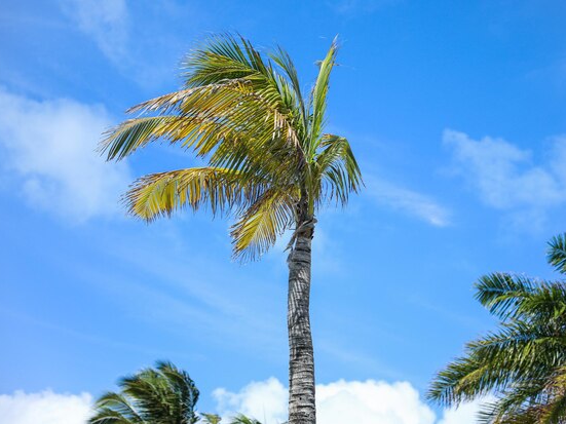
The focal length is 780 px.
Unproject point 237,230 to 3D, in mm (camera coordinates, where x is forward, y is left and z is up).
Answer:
(13791, 796, -325)

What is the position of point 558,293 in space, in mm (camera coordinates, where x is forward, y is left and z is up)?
(18302, -6487, -1912)

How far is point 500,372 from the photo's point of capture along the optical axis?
18343 mm

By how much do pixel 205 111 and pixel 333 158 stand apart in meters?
2.21

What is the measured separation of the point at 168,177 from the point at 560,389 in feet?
31.3

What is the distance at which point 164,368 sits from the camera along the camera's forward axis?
22099mm

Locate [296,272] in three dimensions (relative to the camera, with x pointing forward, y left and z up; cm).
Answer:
(1106, -19, -86)

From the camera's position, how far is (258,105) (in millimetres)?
11259

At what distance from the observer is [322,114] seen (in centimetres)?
1185

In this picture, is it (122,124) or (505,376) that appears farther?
(505,376)

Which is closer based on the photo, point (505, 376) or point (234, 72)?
point (234, 72)

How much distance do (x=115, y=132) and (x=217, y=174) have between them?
200 cm

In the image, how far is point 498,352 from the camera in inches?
716

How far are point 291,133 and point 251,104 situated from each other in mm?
723

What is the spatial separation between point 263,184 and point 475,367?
912cm

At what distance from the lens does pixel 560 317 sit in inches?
715

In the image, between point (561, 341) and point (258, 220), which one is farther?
point (561, 341)

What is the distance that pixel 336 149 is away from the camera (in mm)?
12189

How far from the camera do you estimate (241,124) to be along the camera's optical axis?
1129cm

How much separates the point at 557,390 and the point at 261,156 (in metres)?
9.35

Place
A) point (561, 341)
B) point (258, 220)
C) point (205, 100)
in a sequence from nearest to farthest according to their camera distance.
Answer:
point (205, 100)
point (258, 220)
point (561, 341)

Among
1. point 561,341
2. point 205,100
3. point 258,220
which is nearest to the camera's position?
point 205,100

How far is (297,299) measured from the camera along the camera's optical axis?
10889 millimetres
